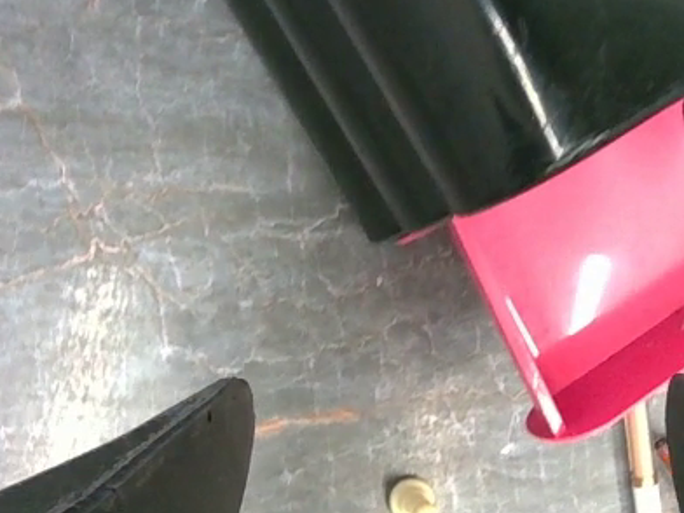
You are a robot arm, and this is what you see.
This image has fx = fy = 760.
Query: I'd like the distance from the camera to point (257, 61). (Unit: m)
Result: The camera is 0.358 m from point (257, 61).
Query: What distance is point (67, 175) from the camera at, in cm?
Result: Looks like 34.2 cm.
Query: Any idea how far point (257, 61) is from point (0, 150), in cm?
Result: They're about 11.3 cm apart.
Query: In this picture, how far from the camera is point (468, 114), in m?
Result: Looks like 0.197 m.
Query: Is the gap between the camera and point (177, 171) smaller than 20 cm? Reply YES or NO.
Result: NO
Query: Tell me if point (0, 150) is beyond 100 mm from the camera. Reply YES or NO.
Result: YES
